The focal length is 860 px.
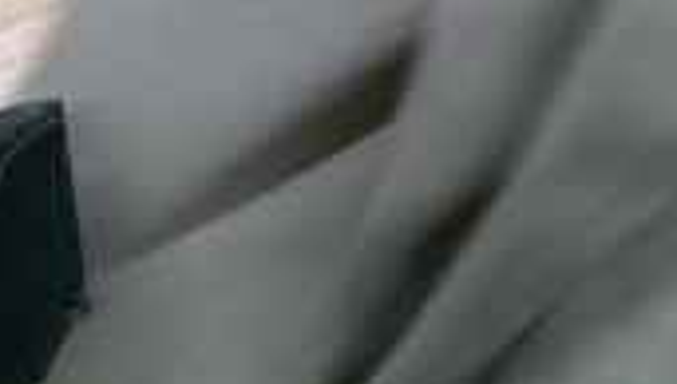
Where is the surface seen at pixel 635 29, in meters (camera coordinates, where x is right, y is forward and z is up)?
(0.034, 0.095, 0.018)

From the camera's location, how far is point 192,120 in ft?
0.317

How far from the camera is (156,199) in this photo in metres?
0.095

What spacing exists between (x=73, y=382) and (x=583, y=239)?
0.177 ft

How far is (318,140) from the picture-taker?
0.097m

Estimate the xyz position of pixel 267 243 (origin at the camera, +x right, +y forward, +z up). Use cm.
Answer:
(-0.7, 9.3, -0.5)

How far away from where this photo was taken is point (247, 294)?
91 mm

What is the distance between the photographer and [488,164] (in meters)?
0.093

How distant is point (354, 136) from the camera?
9.7 cm

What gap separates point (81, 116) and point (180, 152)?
0.012 m

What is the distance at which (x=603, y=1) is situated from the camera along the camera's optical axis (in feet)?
0.318

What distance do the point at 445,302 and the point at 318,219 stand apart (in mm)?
16

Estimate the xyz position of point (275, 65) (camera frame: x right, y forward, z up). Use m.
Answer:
(-0.007, 0.098, 0.015)

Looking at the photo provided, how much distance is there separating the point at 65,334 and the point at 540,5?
6.3 cm

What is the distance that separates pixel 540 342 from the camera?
0.294 ft

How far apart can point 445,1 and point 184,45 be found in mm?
31

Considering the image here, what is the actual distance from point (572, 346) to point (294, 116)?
38 millimetres

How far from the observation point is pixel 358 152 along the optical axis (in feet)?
0.314
